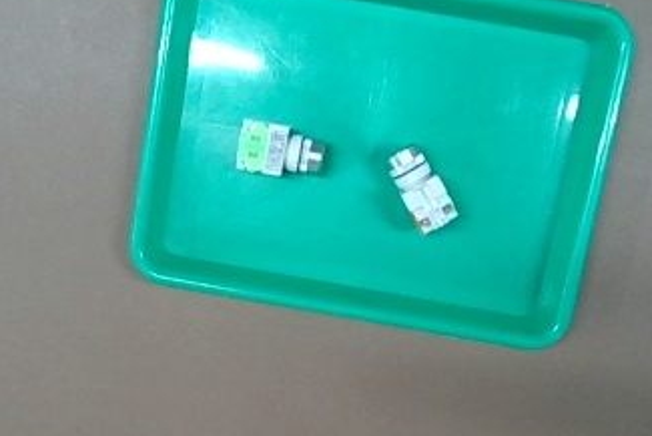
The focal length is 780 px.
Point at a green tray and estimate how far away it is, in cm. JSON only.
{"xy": [372, 59], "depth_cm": 58.3}
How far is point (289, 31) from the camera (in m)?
0.58
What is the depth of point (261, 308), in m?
0.62
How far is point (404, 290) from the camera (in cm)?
61.0
